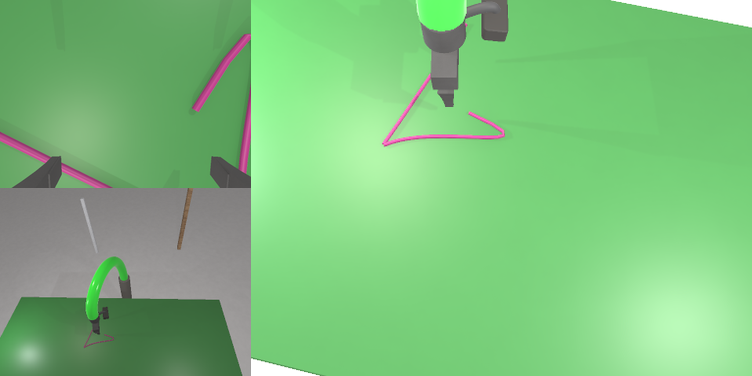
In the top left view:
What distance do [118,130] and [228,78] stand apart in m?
0.09

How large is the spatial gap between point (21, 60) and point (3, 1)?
42 mm

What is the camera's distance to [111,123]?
0.527 feet

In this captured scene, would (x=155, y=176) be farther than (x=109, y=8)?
Yes

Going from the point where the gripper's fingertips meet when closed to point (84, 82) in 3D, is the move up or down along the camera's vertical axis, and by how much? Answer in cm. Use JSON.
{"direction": "up", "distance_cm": 5.3}

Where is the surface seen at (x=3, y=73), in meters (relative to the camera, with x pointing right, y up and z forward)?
(-0.089, 0.015, 0.152)

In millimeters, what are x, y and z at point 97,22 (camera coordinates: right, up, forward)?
(-20, 50, 147)

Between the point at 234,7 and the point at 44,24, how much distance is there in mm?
135

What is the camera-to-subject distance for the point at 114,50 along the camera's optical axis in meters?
0.15

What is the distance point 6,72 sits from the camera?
0.498 feet

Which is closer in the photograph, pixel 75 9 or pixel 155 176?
pixel 75 9

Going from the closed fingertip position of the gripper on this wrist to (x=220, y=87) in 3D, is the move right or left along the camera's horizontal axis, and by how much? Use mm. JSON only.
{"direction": "right", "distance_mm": 65}

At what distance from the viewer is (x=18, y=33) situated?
0.15 metres

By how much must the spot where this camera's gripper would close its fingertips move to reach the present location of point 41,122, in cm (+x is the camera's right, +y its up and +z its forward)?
(-7.1, 2.3, 2.7)

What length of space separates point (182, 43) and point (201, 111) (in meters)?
0.05

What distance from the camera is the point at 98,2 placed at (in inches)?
5.72

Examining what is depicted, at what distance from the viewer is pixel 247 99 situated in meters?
0.16

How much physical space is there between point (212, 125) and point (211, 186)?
0.05 metres

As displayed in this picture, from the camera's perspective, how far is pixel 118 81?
15.5cm

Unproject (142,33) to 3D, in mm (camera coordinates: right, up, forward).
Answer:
(12, 44, 149)

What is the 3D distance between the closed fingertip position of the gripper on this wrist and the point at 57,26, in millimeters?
109

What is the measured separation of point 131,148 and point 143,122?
23mm

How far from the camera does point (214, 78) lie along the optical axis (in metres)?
0.15

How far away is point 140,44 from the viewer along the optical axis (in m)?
0.15
